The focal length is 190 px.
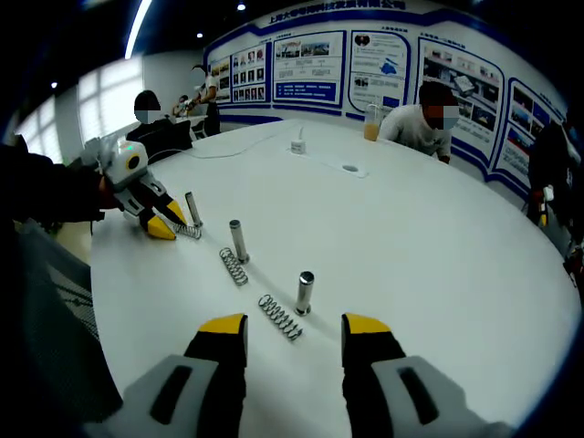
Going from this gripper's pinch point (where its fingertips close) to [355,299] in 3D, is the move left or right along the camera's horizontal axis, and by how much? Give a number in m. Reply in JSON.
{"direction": "right", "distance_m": 0.060}

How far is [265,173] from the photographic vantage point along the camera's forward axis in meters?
0.421

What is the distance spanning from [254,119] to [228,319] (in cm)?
356.3

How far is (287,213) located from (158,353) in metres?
0.265

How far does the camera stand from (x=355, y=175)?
0.434m

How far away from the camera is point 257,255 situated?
0.234 m

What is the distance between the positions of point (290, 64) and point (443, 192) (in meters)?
2.683

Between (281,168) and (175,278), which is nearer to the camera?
(175,278)

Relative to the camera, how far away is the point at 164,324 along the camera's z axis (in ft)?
0.485

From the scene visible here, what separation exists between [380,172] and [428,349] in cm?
43.5

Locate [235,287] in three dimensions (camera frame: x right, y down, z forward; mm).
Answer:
(-64, 68, 195)

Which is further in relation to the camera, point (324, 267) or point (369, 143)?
point (369, 143)

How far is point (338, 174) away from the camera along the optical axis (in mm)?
432

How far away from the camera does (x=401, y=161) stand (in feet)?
1.860

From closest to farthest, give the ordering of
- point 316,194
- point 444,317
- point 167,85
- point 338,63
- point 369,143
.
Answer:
1. point 444,317
2. point 316,194
3. point 369,143
4. point 338,63
5. point 167,85

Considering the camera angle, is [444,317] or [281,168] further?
[281,168]

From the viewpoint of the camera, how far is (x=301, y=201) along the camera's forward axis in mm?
334

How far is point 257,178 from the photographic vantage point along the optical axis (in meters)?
0.401

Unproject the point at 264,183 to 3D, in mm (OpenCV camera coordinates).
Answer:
(-63, -86, 382)

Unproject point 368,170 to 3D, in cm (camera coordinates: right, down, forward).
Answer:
(19.2, -14.7, 46.7)

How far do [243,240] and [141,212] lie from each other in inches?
6.91

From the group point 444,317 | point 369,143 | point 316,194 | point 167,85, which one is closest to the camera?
point 444,317

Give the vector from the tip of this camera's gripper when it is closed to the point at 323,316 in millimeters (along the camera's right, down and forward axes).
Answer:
(24, 27, 47)

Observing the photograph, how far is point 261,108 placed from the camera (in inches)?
108.19

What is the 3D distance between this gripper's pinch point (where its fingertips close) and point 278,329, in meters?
0.054

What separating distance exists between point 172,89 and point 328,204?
15.905ft

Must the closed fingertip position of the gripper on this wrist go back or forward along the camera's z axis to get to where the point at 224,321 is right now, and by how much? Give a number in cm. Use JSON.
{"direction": "back", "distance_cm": 3.6}
